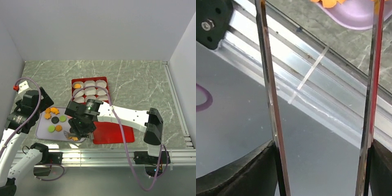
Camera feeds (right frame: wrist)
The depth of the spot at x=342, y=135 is 328 millimetres.
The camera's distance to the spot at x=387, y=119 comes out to 287 millimetres.
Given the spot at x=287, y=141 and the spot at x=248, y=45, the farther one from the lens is the spot at x=287, y=141.
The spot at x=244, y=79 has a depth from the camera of 328 millimetres.
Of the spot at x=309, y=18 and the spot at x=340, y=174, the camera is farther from the spot at x=340, y=174.
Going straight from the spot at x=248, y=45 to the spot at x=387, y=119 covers 189 millimetres.
